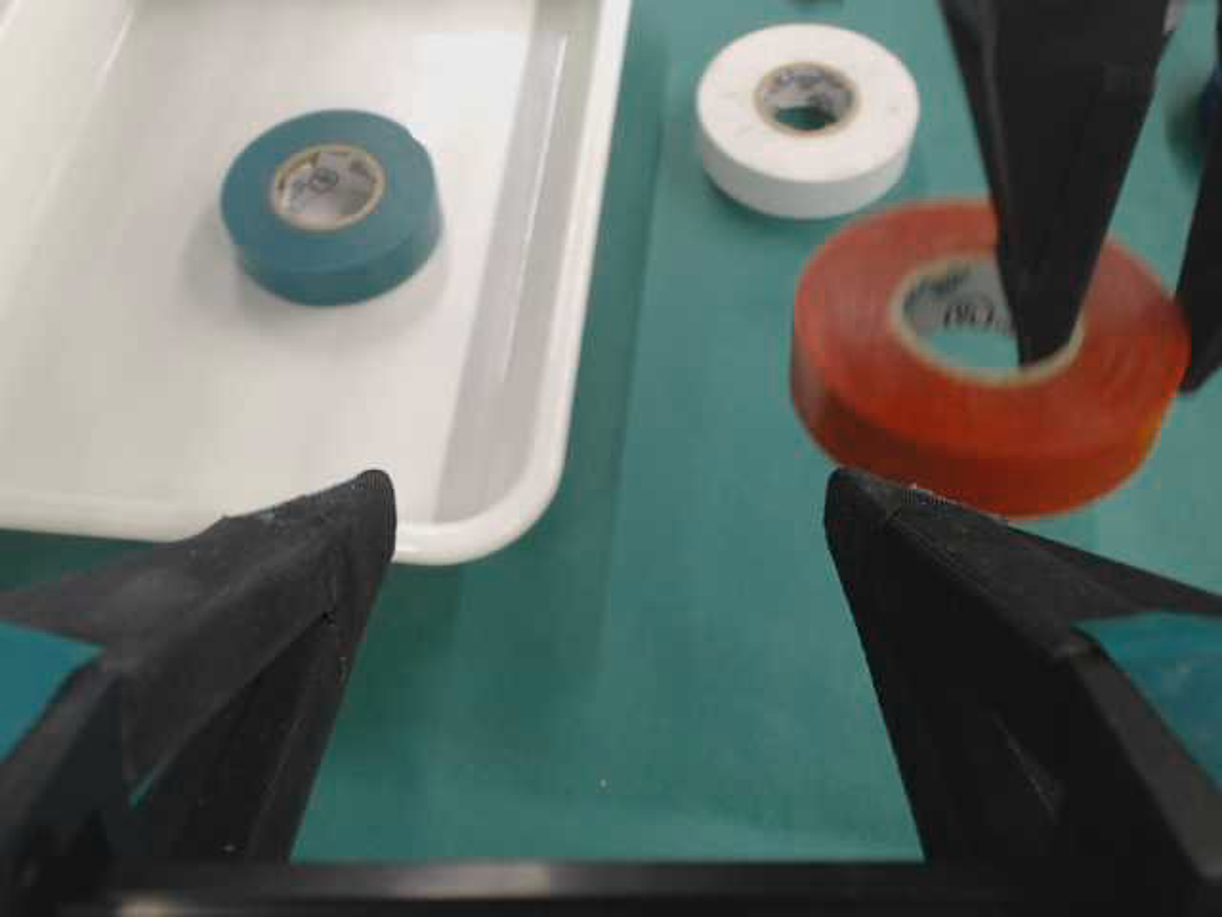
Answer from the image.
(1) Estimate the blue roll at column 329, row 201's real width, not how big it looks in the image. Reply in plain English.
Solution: Looks like 70 millimeters.
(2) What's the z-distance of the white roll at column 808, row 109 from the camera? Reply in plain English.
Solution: Around 447 millimeters.
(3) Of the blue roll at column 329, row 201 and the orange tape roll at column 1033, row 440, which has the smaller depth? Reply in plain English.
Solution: The nearer one is the orange tape roll.
